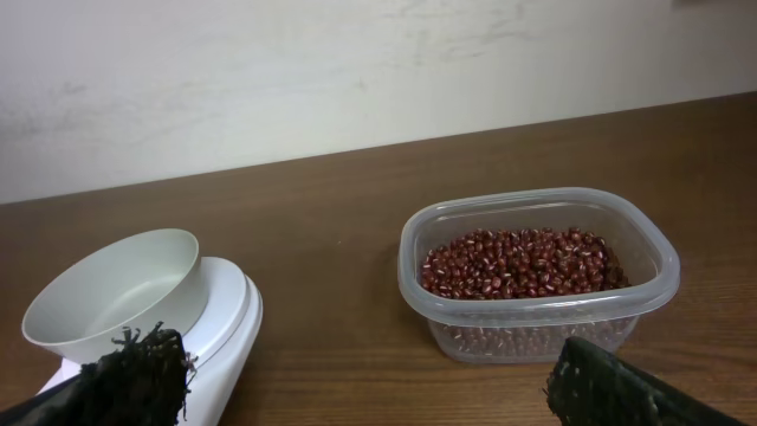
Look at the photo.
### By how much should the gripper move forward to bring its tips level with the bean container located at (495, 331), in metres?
0.105 metres.

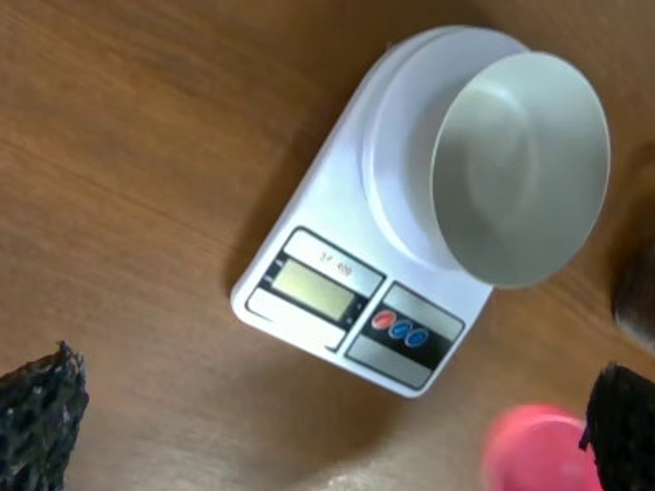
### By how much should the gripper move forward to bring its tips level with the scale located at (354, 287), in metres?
0.190 metres.

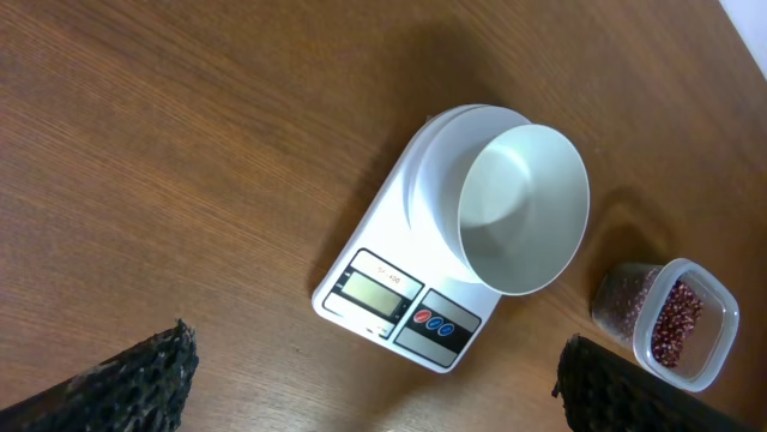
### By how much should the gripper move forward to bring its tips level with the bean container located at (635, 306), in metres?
0.239 metres.

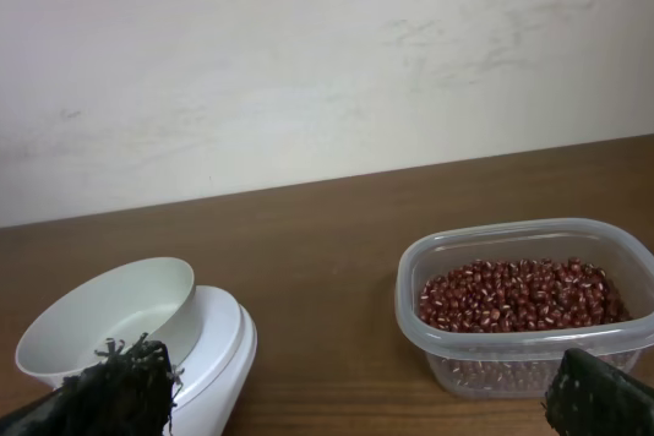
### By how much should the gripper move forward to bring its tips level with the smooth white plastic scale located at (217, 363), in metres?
0.145 metres.

